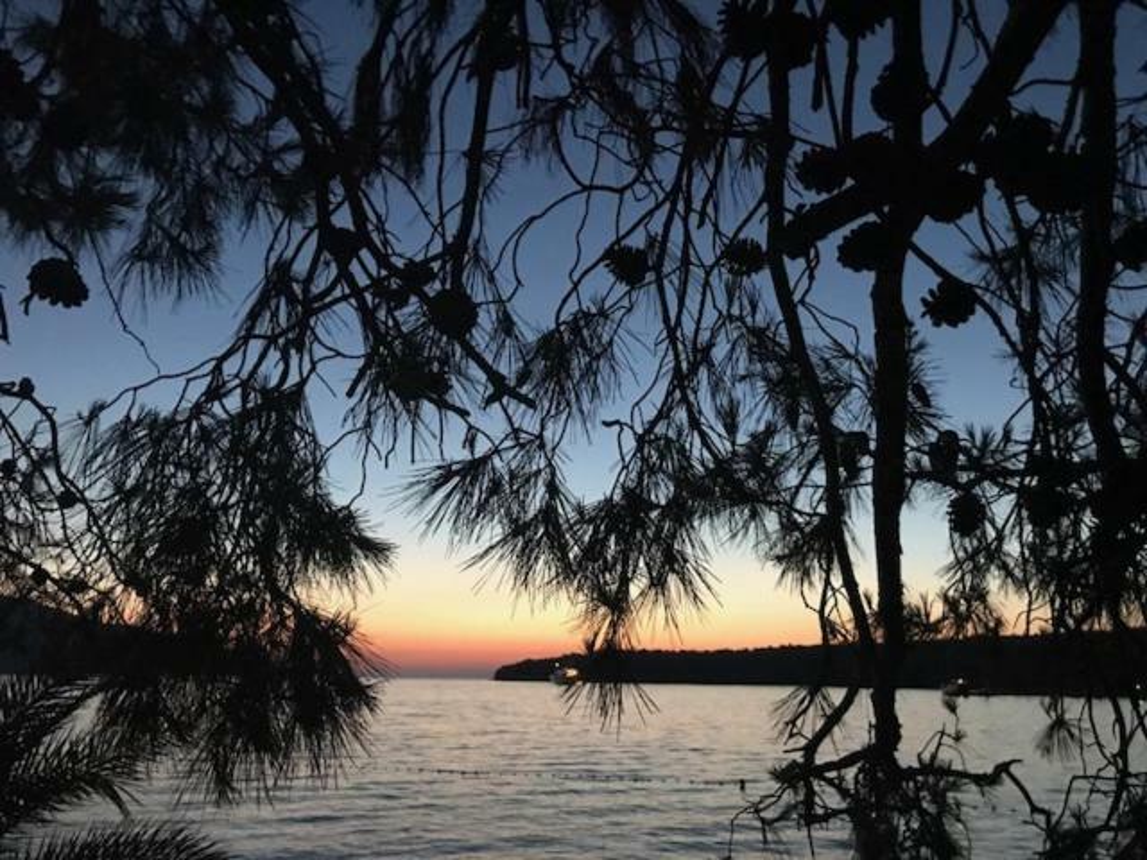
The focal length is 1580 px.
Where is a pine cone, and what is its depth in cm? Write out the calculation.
Position in the image: (1017, 153)
Edges: (997, 187), (1040, 117)
Span in the image = √((1040 − 997)² + (187 − 117)²) = 82 px
Actual span ≈ 6.5 cm
Depth = focal length × actual span / span in the image = 1580 × 6.5 / 82 = 125.2 cm
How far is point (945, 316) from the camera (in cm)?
154.9
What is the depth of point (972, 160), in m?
1.28
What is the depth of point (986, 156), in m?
1.26
